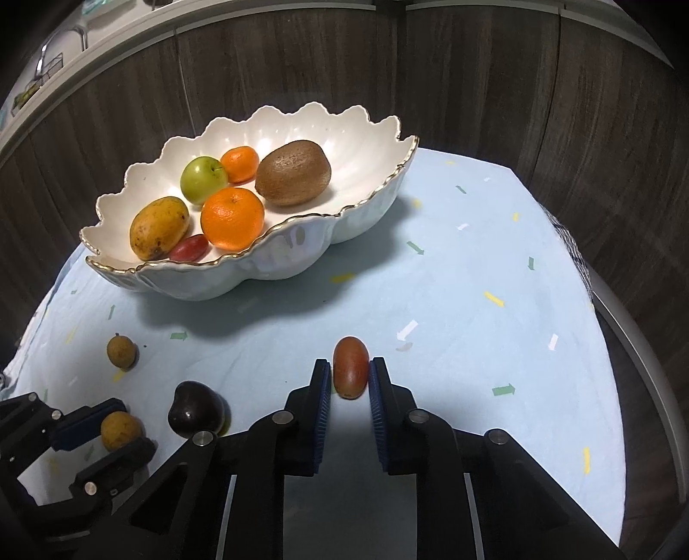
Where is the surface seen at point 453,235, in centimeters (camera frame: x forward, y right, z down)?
(19.1, 8.1, -4.7)

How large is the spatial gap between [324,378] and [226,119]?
323 mm

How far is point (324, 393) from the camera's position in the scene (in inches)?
3.72

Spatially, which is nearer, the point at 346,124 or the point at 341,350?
the point at 341,350

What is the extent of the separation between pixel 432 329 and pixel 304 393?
79mm

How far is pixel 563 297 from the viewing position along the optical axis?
0.14 meters

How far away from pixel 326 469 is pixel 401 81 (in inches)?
25.74

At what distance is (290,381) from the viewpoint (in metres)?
0.12

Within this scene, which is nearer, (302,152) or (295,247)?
(295,247)

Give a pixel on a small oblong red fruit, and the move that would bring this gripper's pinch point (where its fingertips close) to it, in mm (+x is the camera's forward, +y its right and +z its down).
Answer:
(351, 373), offset (-15, 0, -2)

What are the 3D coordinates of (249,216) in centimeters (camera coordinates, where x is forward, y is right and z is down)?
(16.1, -6.5, -5.2)

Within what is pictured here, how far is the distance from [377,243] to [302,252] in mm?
85

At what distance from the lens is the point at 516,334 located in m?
0.13

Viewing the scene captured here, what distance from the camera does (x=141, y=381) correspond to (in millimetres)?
121

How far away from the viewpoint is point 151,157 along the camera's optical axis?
369 mm

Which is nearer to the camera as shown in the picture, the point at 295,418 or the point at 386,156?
the point at 295,418

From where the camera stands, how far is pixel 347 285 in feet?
0.54

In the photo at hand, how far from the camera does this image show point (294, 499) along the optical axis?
8.7 centimetres
